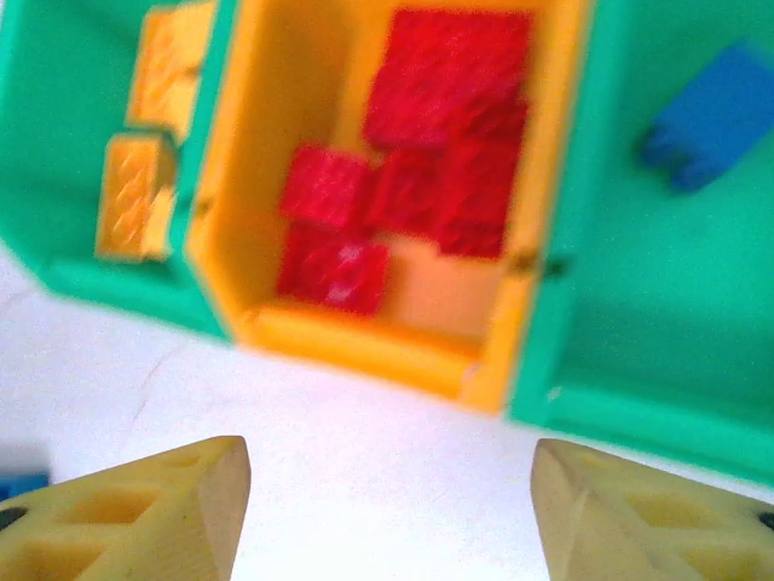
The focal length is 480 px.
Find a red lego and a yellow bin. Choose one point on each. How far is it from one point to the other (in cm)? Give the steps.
Red lego: at (329, 184), depth ≈ 19.8 cm
Yellow bin: at (283, 73), depth ≈ 19.0 cm
Difference across the image ≈ 4.7 cm
Depth difference = 19.8 - 19.0 = 0.8 cm
Straight-line distance = √(difference across the image² + depth difference²) = √(4.7² + 0.8²) = 4.8 cm
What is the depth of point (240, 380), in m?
0.25
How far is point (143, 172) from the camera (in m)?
0.25
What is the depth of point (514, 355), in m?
0.15
